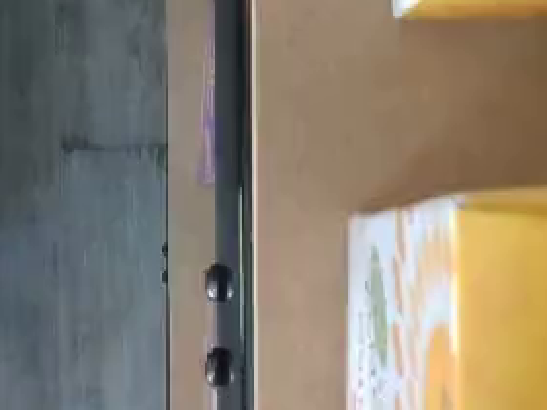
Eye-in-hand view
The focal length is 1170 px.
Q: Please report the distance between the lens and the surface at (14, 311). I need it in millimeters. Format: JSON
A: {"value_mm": 950}
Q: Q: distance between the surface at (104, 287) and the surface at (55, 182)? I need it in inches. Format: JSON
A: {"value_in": 3.7}
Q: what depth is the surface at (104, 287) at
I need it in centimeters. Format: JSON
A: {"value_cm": 95.7}
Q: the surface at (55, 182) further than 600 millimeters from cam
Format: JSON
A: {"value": true}
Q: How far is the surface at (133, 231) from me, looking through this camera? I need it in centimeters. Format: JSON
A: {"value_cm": 96.1}
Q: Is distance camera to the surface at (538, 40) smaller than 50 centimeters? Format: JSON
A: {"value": true}
